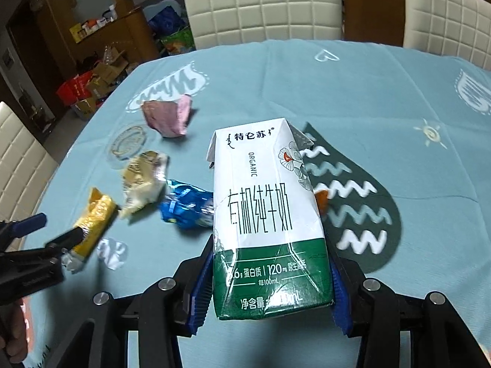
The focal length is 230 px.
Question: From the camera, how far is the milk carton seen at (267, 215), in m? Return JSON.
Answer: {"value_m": 0.097}

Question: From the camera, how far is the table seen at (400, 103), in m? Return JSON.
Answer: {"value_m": 0.269}

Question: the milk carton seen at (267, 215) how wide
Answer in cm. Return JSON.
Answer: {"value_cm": 4.6}

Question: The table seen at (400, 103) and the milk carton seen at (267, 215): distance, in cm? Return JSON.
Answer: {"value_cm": 28.2}

